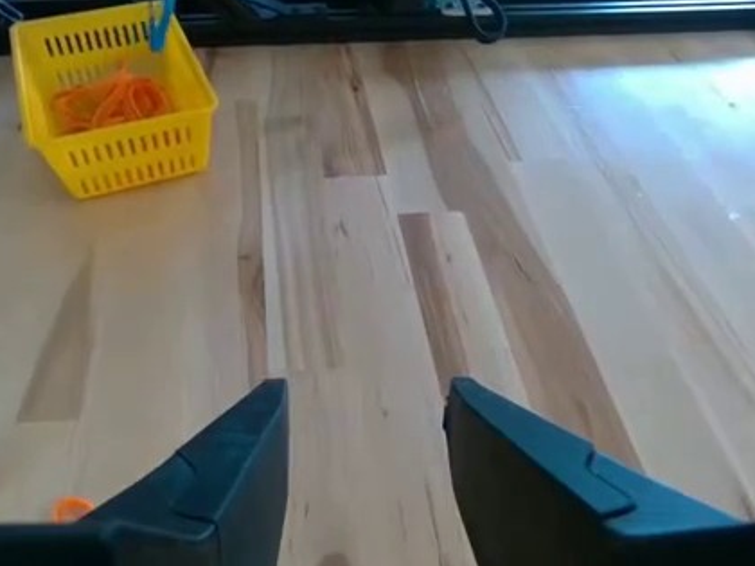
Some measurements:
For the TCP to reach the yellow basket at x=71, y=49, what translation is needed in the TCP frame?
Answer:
I'd say 198 mm left, 81 mm up and 375 mm forward.
